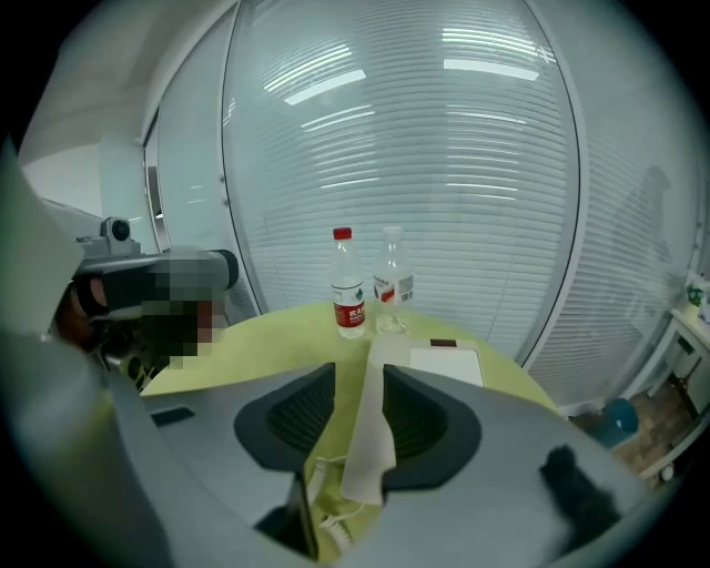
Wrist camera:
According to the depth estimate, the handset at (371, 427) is 0.166m from the camera.
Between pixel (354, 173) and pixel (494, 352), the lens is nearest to pixel (494, 352).
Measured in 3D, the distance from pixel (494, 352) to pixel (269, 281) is 0.792m.
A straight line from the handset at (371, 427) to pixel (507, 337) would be 0.536m long.
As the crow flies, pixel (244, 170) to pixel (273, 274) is 0.427m.
